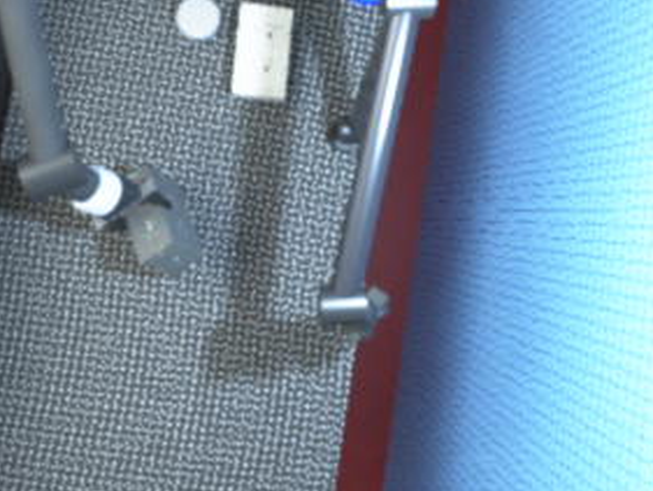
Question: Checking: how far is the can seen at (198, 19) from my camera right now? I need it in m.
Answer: about 1.38 metres

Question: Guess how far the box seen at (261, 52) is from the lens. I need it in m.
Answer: about 1.38 metres

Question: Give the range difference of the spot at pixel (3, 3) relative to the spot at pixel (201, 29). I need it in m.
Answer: about -0.42 metres

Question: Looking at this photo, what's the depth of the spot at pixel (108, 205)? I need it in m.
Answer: about 1.17 metres

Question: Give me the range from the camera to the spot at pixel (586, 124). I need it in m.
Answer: about 1.31 metres

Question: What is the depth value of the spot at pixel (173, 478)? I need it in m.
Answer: about 1.45 metres

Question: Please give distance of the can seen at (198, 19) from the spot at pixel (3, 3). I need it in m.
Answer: about 0.47 metres

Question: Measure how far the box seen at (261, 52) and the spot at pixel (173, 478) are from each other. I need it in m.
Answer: about 0.78 metres

